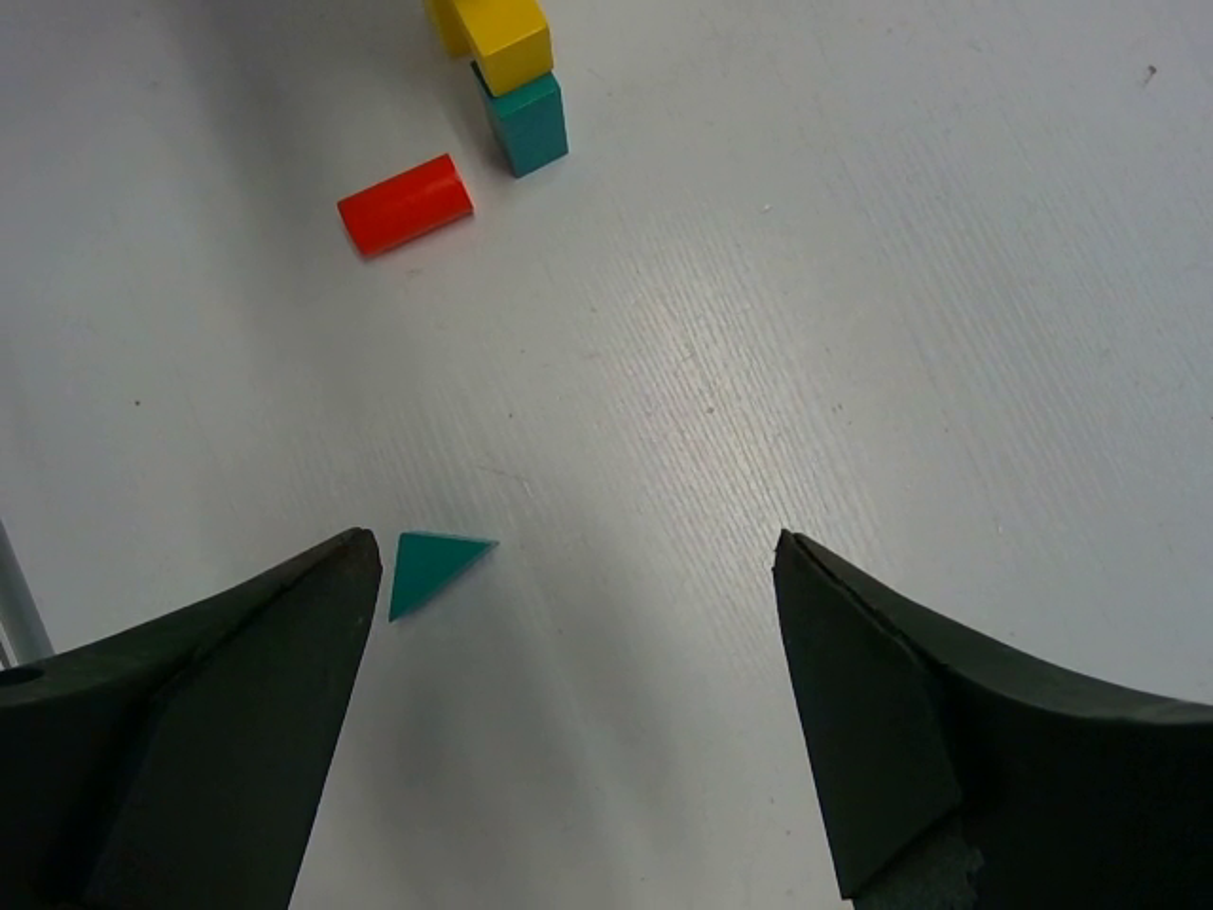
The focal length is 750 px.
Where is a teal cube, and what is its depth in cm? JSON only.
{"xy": [524, 114], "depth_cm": 27.5}
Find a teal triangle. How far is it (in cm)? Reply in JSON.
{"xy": [431, 560], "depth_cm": 28.6}
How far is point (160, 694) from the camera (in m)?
0.077
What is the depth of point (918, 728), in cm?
8.3
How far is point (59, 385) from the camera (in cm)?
31.4
